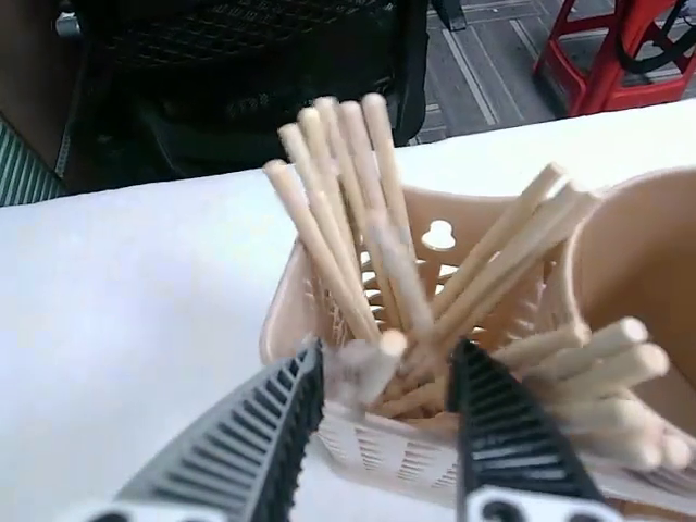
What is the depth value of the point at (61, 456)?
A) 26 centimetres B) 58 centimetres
A)
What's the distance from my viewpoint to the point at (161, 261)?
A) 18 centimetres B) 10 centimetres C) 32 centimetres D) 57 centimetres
C)
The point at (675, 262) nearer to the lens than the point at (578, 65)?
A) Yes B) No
A)
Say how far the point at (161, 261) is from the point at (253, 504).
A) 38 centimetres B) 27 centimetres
B)
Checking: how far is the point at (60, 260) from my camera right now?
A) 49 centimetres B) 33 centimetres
B)
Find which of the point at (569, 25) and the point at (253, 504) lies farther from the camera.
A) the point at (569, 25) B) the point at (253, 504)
A)
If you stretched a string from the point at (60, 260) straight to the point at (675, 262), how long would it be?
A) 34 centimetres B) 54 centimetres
A)
